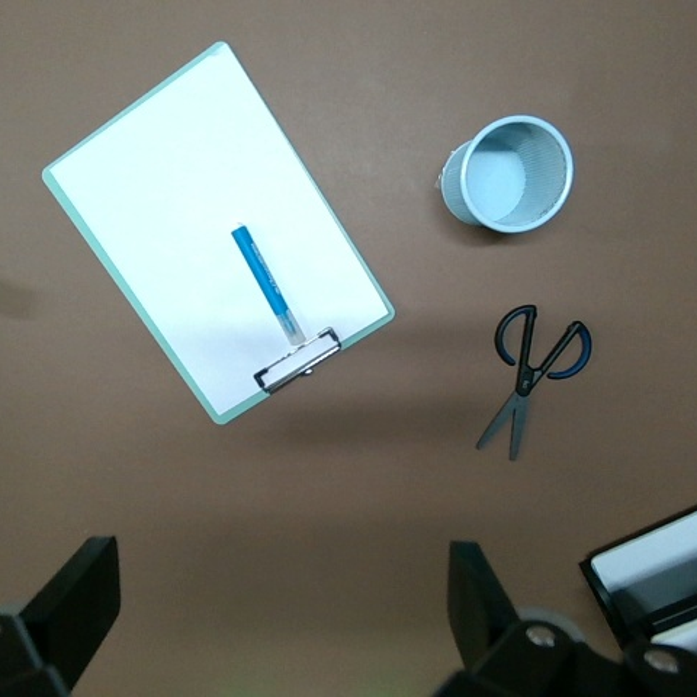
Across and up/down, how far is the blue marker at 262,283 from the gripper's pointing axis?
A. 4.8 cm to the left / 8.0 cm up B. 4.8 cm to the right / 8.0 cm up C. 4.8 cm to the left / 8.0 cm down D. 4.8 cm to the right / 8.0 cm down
A. 4.8 cm to the left / 8.0 cm up
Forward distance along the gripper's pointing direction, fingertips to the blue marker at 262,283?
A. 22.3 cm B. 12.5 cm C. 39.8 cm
C. 39.8 cm
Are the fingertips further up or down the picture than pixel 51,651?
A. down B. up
B. up
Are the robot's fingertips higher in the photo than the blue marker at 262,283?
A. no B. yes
A. no
